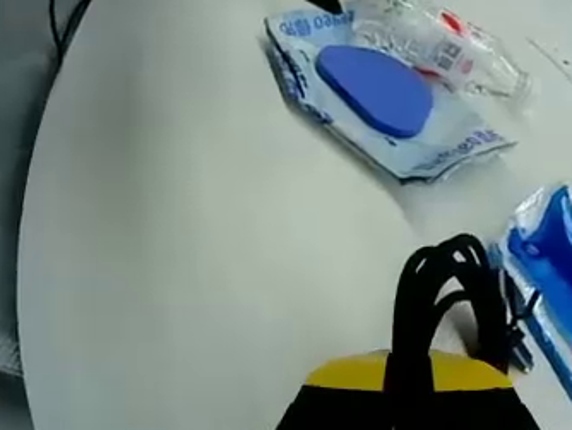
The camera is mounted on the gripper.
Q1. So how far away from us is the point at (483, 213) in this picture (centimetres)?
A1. Approximately 20.9 cm.

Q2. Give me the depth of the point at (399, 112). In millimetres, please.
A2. Approximately 243 mm.

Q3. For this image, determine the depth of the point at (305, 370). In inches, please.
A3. 6.3 in from the camera.

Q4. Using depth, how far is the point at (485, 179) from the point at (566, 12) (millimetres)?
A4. Roughly 629 mm.

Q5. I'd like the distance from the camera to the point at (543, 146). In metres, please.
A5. It's roughly 0.248 m from the lens.

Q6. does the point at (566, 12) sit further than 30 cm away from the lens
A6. Yes.

